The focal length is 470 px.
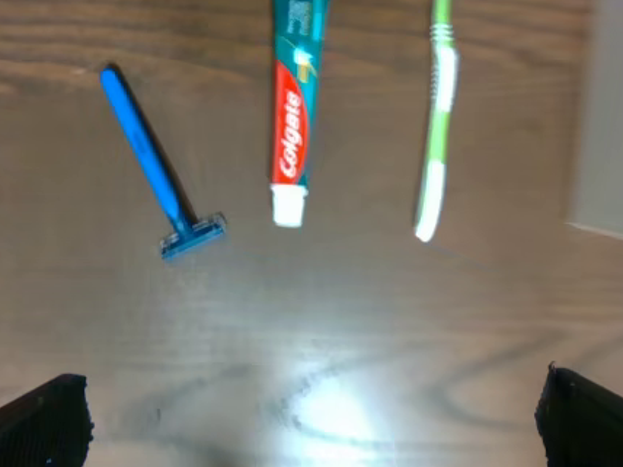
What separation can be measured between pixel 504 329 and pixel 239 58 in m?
0.251

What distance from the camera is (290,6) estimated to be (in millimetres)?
266

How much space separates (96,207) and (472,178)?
0.776 ft

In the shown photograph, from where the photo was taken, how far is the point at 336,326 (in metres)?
0.315

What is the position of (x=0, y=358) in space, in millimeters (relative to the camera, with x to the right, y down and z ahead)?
(-195, 79, 292)

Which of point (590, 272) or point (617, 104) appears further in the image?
point (590, 272)

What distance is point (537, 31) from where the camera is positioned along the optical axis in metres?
0.296

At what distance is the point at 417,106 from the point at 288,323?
0.528ft

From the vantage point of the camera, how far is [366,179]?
300 mm

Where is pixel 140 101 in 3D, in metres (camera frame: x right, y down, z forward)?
(-0.101, -0.078, 0.276)

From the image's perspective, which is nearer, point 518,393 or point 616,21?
point 616,21

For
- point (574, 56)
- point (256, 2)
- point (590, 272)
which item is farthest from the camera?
point (590, 272)

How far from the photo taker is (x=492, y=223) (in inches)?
12.41

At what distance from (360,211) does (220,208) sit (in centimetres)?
8.8

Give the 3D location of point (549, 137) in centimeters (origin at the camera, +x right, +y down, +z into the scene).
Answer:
(15.6, -6.3, 30.9)

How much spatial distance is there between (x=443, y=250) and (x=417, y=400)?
10.8 centimetres

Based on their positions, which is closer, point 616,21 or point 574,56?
point 616,21

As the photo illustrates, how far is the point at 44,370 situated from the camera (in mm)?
297

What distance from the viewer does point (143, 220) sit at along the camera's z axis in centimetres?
28.8

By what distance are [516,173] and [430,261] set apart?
8.0 cm

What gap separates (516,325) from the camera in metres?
0.331

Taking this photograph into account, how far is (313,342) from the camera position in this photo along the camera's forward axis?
31.5cm

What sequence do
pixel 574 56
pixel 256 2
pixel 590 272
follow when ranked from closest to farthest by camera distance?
1. pixel 256 2
2. pixel 574 56
3. pixel 590 272
